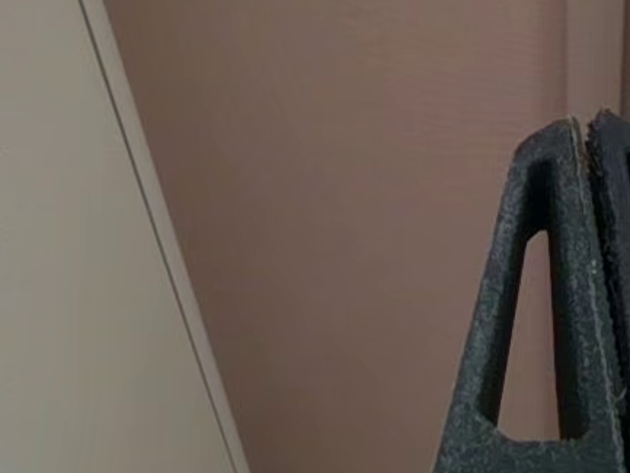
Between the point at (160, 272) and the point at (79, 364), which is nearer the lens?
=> point at (79, 364)
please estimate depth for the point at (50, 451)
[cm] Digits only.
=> 42.5
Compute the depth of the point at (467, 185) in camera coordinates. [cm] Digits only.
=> 66.1
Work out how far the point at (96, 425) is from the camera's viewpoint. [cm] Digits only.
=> 47.4
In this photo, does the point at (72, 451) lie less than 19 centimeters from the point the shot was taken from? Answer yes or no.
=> No.
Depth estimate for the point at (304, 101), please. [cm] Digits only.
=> 64.1
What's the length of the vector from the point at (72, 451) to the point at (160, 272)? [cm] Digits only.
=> 15.9
